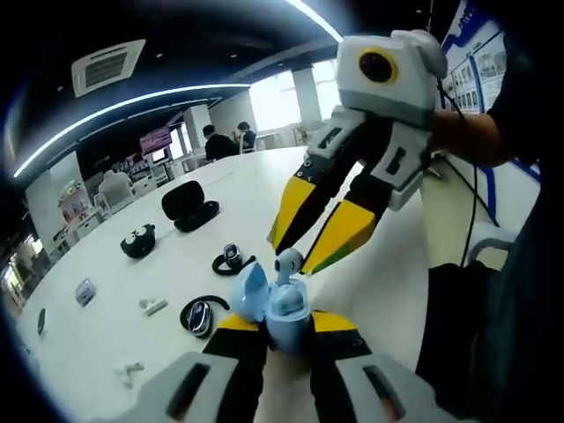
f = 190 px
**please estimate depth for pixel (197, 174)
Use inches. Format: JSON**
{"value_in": 32.8}

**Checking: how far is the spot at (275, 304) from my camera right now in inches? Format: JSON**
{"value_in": 3.1}

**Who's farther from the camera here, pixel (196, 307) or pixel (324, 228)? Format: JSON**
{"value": "pixel (196, 307)"}

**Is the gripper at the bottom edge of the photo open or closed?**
The gripper is partly open, with its fingers on either side of a light blue object.

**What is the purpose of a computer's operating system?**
An operating system manages a computer's hardware and provides services that allow other programs to run.

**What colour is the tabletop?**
The tabletop is white.

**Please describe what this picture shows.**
The picture shows grippers with yellow and black fingers around a small light blue object above a white table, on which earphones and small cases are scattered, with people seated in the background of an office-like room.

